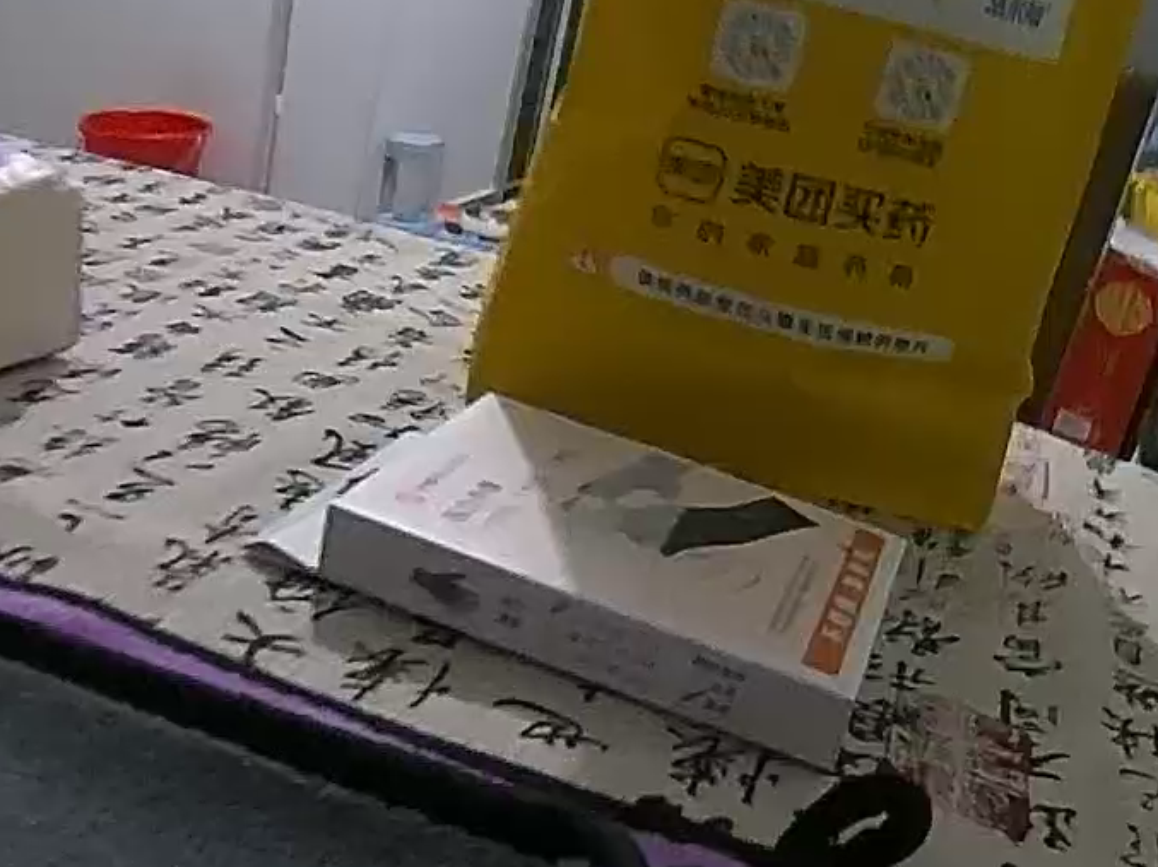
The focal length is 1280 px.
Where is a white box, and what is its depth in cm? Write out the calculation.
Position in the image: (674, 583)
Endpoints: (367, 473), (869, 656)
Size in the image = sqrt((869 - 367)^2 + (656 - 473)^2) = 534 px
Actual size: about 13.0 cm
Distance = focal length * actual size / size in the image = 1280 * 13.0 / 534 = 31.2 cm
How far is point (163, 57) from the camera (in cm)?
269.7
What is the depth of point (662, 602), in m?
0.291
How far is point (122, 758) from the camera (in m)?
0.212
